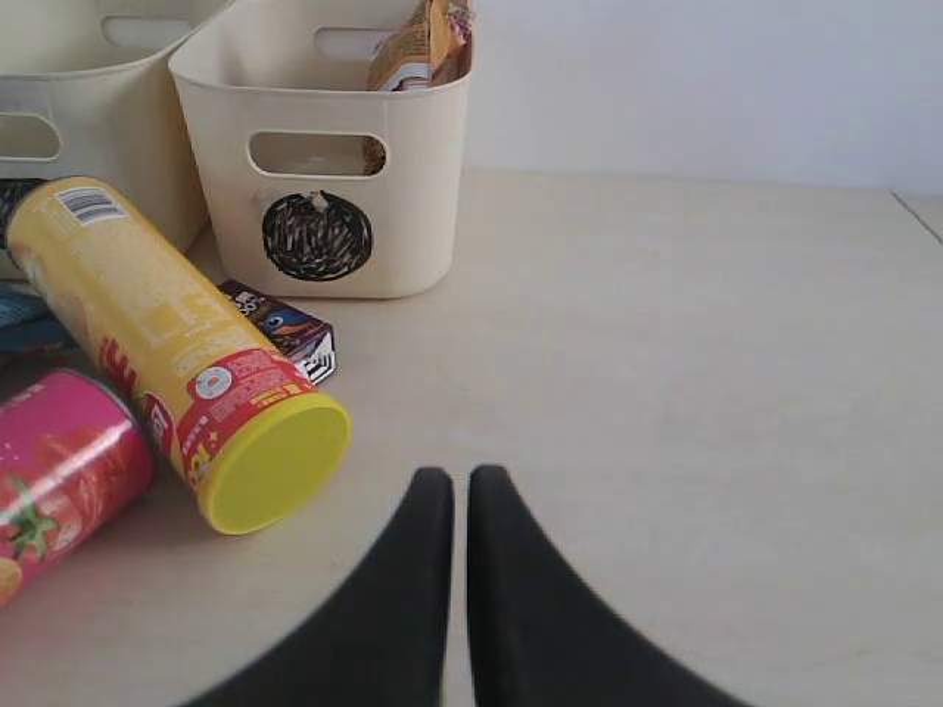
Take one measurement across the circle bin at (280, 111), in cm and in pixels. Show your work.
Actual span ≈ 15.8 cm
Edges: (193, 149), (461, 149)
Span in the image = 461 - 193 = 268 px
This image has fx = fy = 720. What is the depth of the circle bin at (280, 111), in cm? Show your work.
Distance = focal length × actual span / span in the image = 720 × 15.8 / 268 = 42.4 cm
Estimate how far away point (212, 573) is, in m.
0.315
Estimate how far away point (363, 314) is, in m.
0.477
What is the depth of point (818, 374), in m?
0.441
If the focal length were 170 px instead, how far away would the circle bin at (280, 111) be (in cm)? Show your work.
Distance = focal length × actual span / span in the image = 170 × 15.8 / 268 = 10.0 cm
